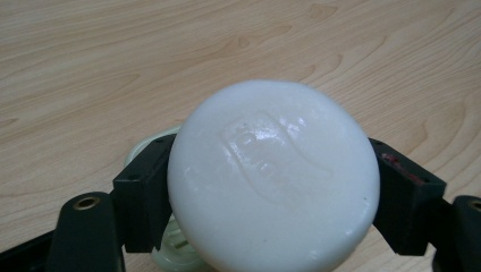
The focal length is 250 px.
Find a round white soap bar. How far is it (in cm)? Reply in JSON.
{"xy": [275, 173], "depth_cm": 6.7}
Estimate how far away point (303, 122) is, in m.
0.072
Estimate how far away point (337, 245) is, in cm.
6.1
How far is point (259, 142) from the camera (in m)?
0.070
